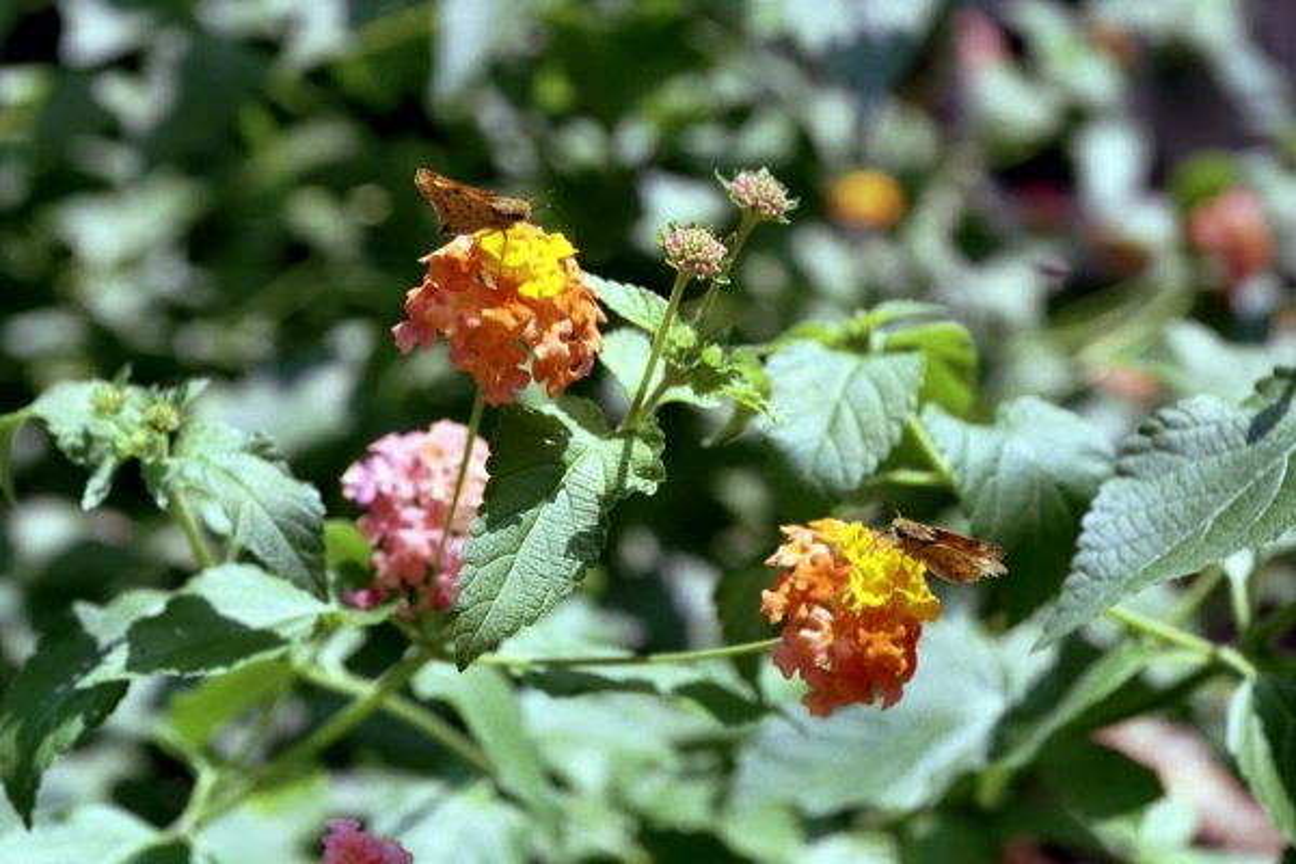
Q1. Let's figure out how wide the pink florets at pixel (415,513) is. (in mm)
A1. 21mm.

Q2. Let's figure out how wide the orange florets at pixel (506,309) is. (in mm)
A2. 27mm.

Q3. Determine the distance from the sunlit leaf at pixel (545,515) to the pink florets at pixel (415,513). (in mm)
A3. 51mm.

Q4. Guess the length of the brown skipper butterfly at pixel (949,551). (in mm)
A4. 18mm.

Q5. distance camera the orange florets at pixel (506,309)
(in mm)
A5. 400mm.

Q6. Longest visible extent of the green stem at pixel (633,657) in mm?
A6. 47mm.

